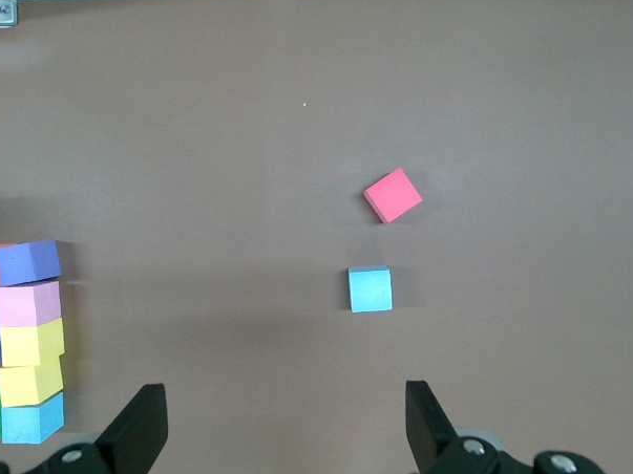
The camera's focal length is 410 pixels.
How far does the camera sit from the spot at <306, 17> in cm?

Estimated at 63.7cm.

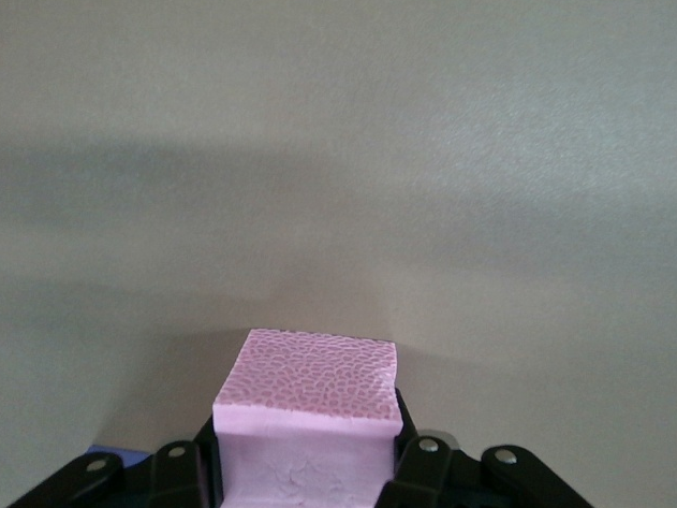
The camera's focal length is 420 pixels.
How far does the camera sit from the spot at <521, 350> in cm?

Estimated at 17.5cm.

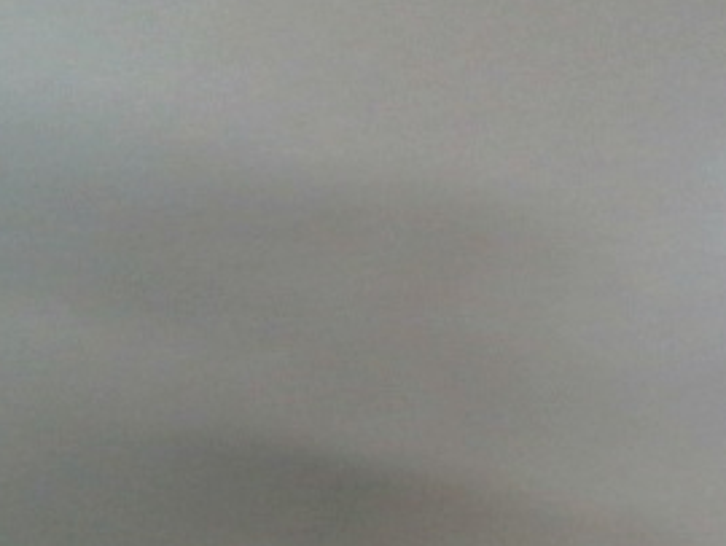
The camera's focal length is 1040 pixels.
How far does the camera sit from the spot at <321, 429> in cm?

Estimated at 28.7cm.

